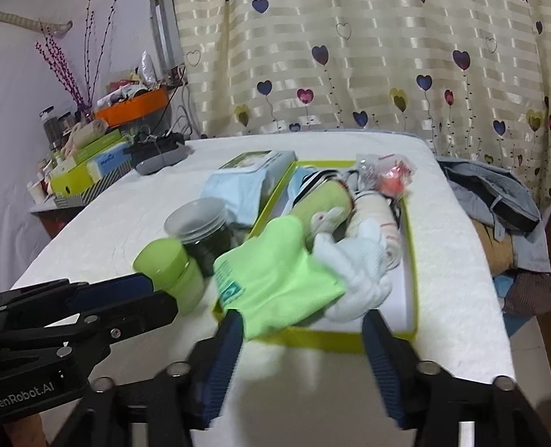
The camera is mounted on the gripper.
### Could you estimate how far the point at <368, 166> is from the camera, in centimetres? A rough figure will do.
31

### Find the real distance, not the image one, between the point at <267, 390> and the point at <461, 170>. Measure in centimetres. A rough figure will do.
70

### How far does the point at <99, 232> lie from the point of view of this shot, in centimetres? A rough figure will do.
43

